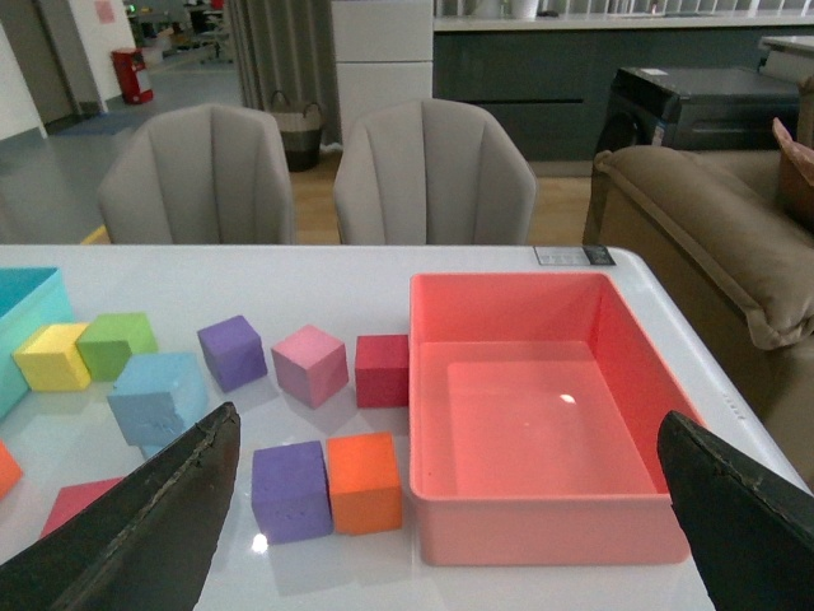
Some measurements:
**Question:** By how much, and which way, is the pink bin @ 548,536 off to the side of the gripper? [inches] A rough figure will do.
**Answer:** right 4

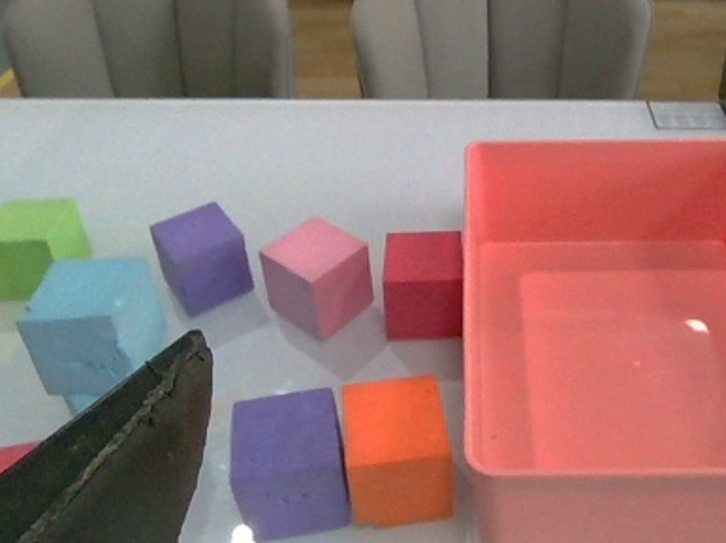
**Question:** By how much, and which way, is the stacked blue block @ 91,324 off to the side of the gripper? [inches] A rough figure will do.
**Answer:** left 9

